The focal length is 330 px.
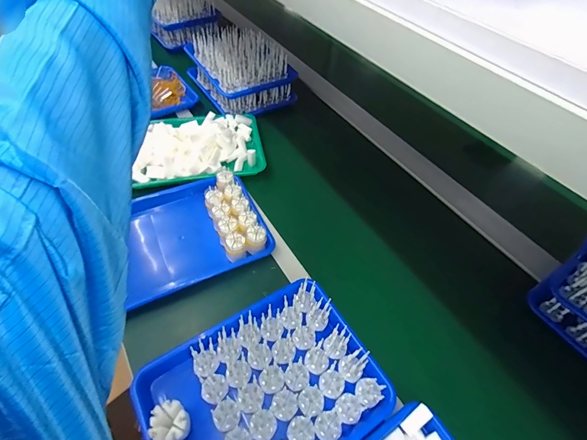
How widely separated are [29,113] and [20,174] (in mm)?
36

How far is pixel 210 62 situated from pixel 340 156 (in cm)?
53.1

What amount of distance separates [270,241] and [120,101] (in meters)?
0.437

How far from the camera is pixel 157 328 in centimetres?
61.2

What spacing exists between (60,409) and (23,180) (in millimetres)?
136

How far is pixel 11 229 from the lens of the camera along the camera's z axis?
0.581ft

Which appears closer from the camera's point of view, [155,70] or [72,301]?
[72,301]

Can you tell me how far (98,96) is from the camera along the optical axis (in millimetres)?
234

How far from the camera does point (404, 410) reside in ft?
1.594

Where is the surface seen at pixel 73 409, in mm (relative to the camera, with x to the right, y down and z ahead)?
(-130, 112, 201)

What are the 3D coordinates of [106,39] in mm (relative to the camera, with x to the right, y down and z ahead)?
(-139, -135, 239)

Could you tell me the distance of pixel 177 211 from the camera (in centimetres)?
71.7

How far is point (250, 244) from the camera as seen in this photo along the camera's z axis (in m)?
0.631

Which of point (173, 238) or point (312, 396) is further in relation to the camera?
point (173, 238)

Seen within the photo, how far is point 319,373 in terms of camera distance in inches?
20.34

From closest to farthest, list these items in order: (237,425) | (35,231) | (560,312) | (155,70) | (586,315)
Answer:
1. (35,231)
2. (237,425)
3. (586,315)
4. (560,312)
5. (155,70)

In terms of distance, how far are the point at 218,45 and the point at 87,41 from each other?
854 mm

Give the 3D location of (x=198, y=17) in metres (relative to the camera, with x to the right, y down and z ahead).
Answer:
(-0.343, -0.740, 1.159)

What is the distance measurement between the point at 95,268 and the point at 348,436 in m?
0.422

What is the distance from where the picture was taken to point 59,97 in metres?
0.207

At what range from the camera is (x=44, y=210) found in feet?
0.646

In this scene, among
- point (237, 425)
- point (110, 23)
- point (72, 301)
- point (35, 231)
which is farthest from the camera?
point (237, 425)

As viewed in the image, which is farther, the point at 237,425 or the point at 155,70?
the point at 155,70
